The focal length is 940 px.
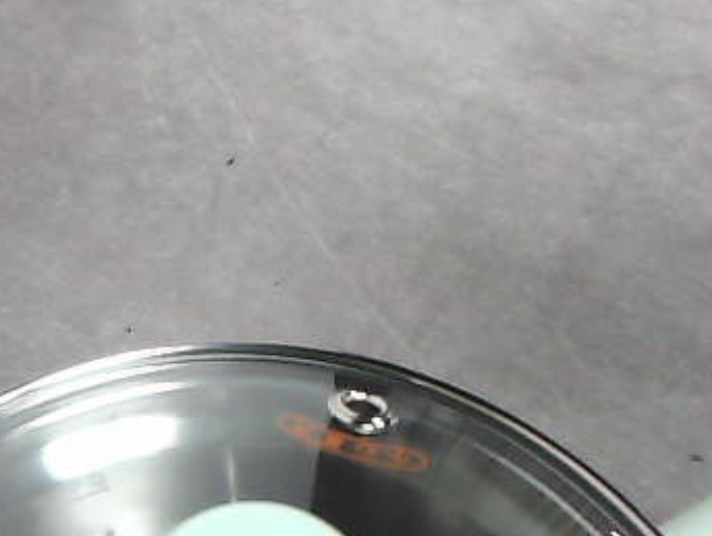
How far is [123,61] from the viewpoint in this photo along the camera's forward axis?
0.526 meters

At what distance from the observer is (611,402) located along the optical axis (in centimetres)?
38.8

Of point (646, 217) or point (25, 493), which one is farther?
point (646, 217)

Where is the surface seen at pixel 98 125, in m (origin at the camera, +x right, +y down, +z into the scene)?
(-0.132, -0.073, 0.480)

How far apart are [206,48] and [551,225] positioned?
221 mm

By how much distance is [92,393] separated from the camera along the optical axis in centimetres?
17.2

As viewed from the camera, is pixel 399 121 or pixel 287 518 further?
pixel 399 121

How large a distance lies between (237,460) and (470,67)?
429 millimetres

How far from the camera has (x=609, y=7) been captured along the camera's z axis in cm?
63.1

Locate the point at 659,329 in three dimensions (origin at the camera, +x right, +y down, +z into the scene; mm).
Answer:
(129, 27, 422)

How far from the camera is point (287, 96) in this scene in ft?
1.703

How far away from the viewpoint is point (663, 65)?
1.922ft

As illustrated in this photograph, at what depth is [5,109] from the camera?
0.481 m

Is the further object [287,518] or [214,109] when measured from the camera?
[214,109]

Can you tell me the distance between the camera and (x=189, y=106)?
502 mm

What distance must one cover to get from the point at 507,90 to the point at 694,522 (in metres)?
0.370

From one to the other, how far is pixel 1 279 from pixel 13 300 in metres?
0.014
